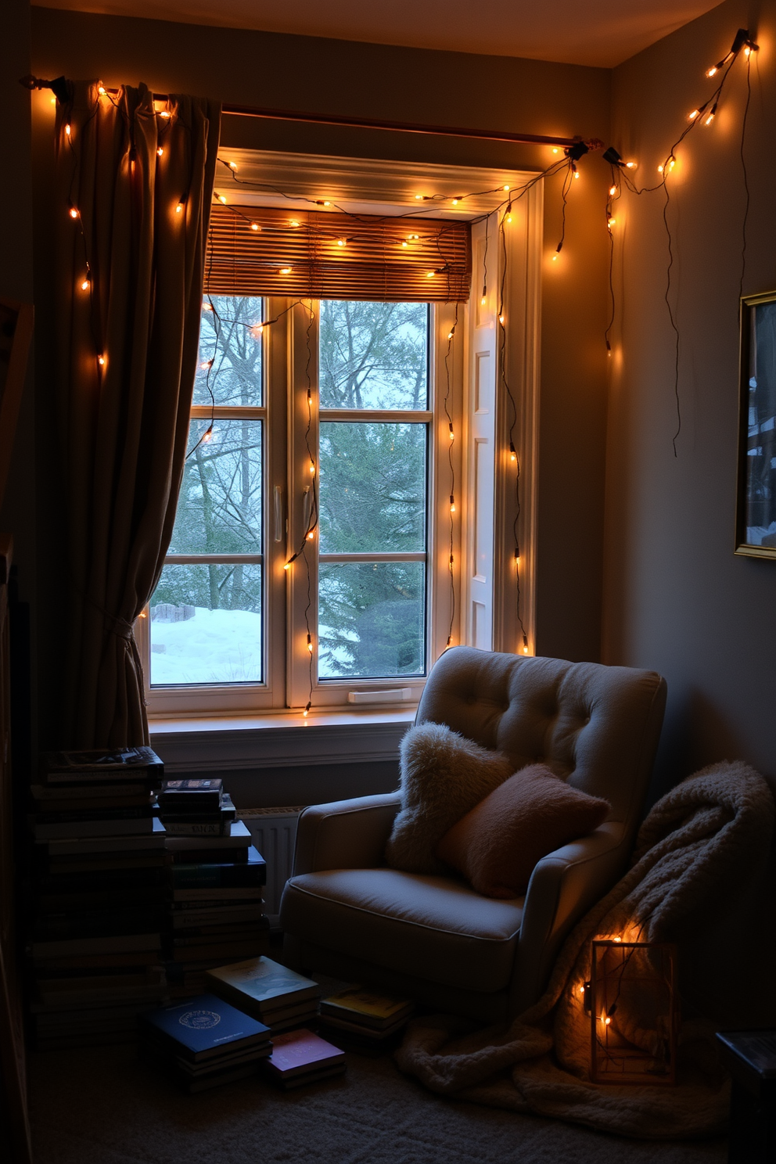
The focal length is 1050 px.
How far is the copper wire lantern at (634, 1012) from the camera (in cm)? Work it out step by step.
Edge pixels: (634, 942), (634, 1084)
Real span ≈ 33.8 cm
Apparent span = 1084 − 942 = 142 px
Depth = focal length × real span / apparent span = 1050 × 33.8 / 142 = 249.9 cm
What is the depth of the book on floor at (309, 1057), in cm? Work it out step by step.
Edge pixels: (266, 1069), (337, 1047)
Real span ≈ 17.8 cm
Apparent span = √((337 − 266)² + (1069 − 1047)²) = 74 px
Depth = focal length × real span / apparent span = 1050 × 17.8 / 74 = 252.6 cm
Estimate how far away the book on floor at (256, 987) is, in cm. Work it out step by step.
Edge pixels: (206, 972), (319, 994)
Real span ≈ 29.2 cm
Apparent span = √((319 − 206)² + (994 − 972)²) = 115 px
Depth = focal length × real span / apparent span = 1050 × 29.2 / 115 = 266.6 cm
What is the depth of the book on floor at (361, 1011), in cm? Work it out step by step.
Edge pixels: (320, 1002), (413, 1007)
Real span ≈ 23.6 cm
Apparent span = √((413 − 320)² + (1007 − 1002)²) = 93 px
Depth = focal length × real span / apparent span = 1050 × 23.6 / 93 = 266.5 cm
